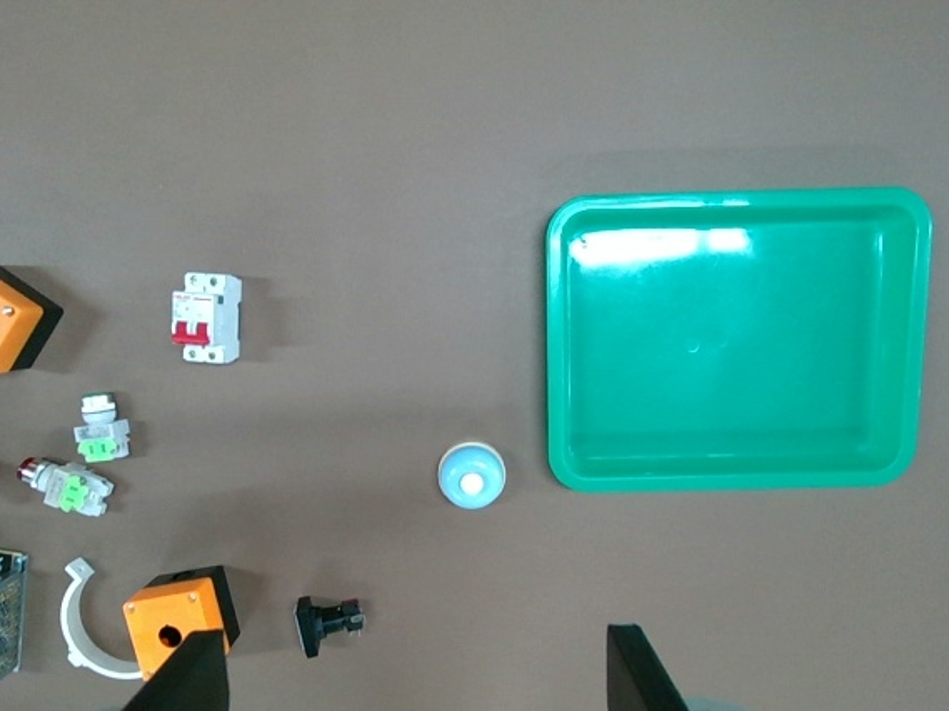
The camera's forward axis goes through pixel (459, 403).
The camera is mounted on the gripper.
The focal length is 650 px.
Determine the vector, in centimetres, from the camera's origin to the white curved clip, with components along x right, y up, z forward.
-37.5, -25.3, 64.2
